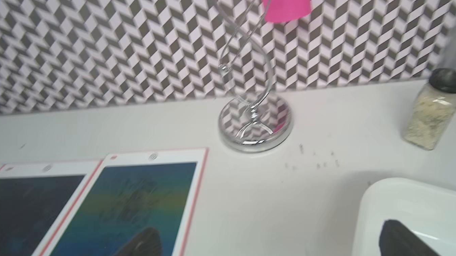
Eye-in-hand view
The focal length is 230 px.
Along where the gripper points, the separation between its tips and the small spice bottle at column 439, row 97 is 23.5cm.
With the gripper as reference, the small spice bottle at column 439, row 97 sits to the right.
